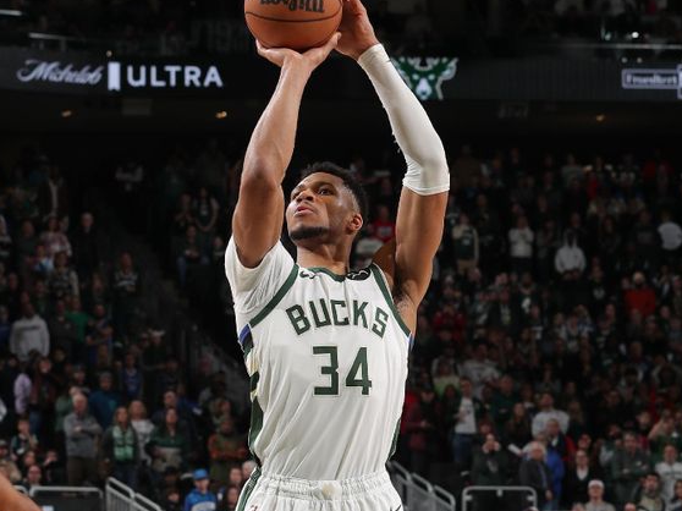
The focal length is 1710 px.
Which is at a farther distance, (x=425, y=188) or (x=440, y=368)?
(x=440, y=368)

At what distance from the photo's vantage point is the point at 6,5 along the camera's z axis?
80.6ft

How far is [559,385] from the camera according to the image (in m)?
21.3

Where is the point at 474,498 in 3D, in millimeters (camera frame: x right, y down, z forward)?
(1457, 2644, 18755)

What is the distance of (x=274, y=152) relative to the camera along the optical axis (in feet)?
17.2

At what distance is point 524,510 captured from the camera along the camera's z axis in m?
18.5

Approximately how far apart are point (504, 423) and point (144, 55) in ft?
25.1

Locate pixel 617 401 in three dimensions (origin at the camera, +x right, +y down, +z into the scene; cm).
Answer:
(337, 178, 2102)

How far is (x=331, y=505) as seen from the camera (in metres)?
5.35

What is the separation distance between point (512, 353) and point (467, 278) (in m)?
1.67

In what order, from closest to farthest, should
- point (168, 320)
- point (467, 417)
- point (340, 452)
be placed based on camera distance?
point (340, 452) < point (467, 417) < point (168, 320)

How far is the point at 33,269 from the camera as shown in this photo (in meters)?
21.8

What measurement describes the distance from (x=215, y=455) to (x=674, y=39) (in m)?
10.8

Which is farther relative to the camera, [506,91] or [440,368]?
[506,91]

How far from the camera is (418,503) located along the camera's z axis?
19.3 m

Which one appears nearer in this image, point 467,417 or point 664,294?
point 467,417

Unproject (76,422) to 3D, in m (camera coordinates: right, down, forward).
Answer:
(-2.88, 1.82, 18.59)

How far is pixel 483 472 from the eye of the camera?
1896 centimetres

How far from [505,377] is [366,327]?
1530 cm

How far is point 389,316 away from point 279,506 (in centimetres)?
71

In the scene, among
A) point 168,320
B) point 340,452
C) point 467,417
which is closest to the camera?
point 340,452

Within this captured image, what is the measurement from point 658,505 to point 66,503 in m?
6.32

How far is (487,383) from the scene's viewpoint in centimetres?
2043
